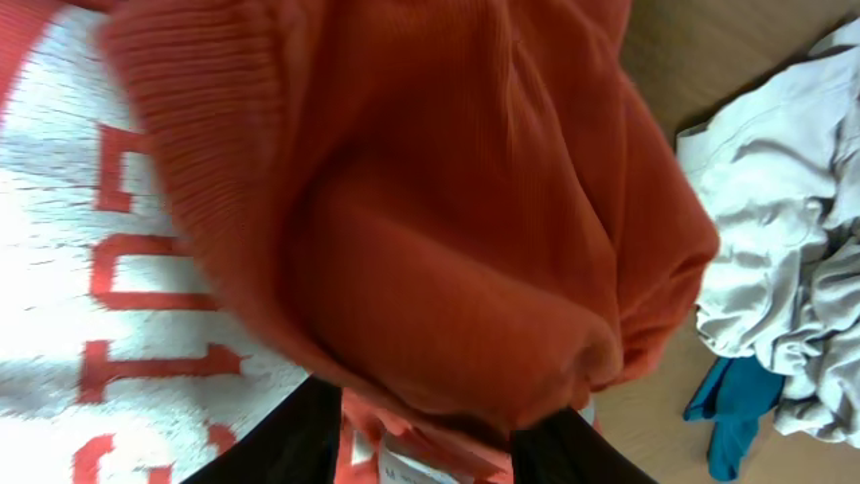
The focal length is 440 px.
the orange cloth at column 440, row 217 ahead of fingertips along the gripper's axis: 1 cm.
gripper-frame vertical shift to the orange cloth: Up 4 cm.
